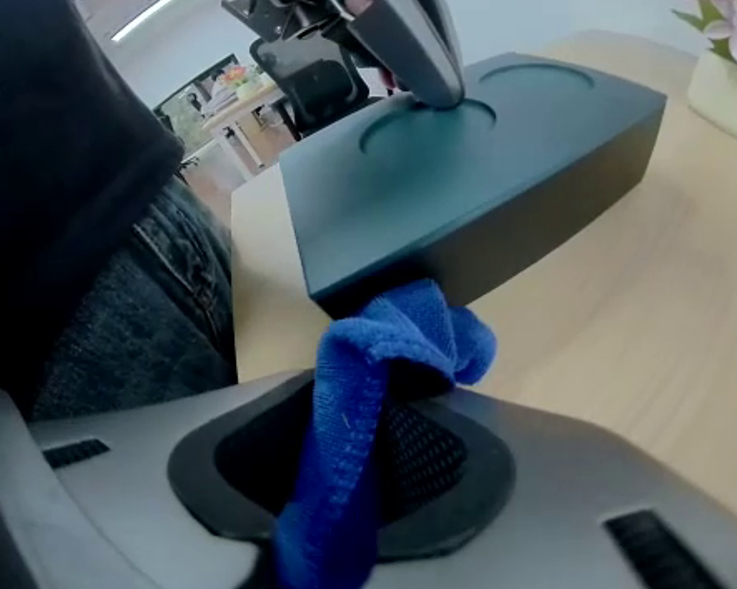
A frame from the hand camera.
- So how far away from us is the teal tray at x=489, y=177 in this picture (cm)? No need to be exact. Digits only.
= 8
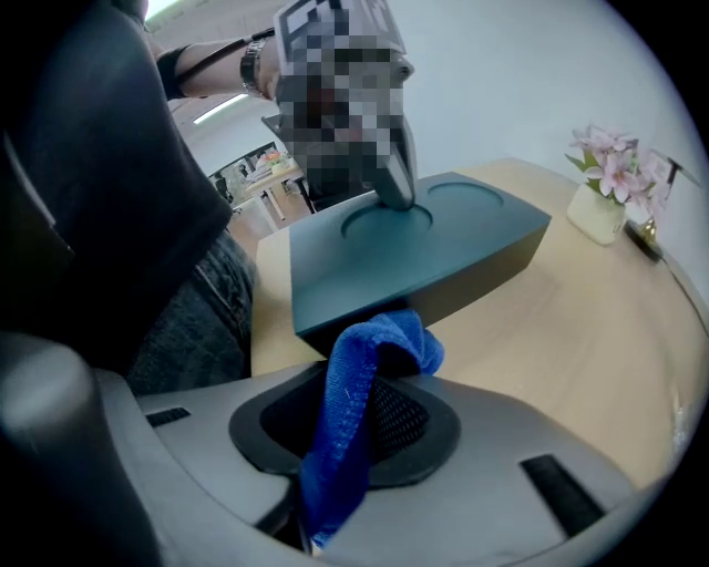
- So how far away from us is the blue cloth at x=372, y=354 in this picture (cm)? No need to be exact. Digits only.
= 9
